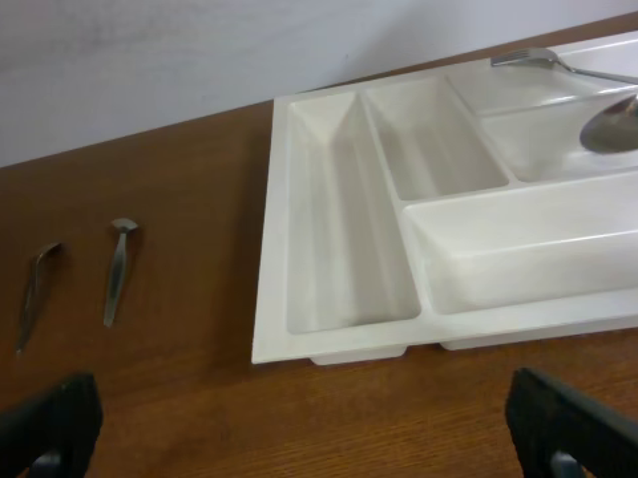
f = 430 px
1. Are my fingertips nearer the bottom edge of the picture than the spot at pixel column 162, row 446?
No.
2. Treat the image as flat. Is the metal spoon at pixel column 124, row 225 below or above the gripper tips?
Above.
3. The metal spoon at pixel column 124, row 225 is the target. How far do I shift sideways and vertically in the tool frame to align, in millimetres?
175 mm to the left, then 95 mm down.
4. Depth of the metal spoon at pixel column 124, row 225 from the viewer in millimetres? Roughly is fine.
Approx. 410 mm.
